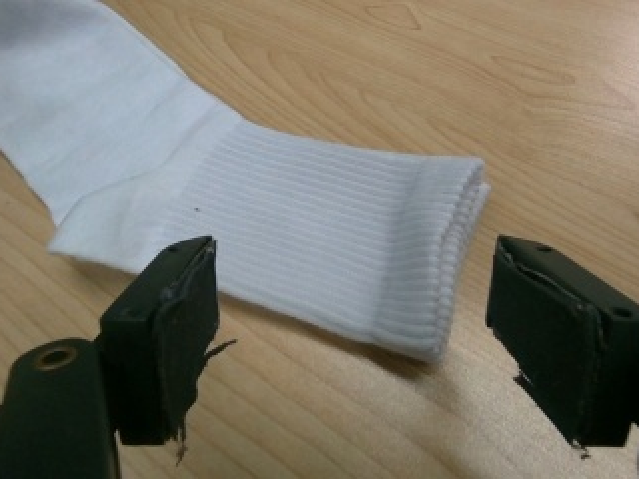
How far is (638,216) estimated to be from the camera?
6.17 inches

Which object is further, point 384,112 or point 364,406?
point 384,112

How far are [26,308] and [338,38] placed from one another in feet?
0.59

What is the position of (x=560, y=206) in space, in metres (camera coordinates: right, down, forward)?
(0.090, -0.012, 0.161)

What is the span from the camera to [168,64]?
7.94 inches

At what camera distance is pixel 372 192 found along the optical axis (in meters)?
0.16

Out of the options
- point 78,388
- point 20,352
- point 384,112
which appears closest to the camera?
point 78,388

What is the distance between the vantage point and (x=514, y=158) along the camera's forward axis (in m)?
0.17

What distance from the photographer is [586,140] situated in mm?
173

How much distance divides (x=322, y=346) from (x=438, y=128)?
0.10 meters

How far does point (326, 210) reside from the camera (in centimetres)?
15.7

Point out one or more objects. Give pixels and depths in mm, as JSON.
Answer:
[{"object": "ribbed cuff", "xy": [414, 260], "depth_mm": 132}]

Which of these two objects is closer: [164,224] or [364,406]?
[364,406]

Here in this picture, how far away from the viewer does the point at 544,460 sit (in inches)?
4.97

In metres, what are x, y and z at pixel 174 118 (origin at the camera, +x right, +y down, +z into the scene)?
(-0.061, -0.051, 0.183)

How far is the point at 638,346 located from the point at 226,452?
115mm

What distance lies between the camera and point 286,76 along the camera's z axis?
0.20 meters

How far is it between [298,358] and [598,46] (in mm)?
190
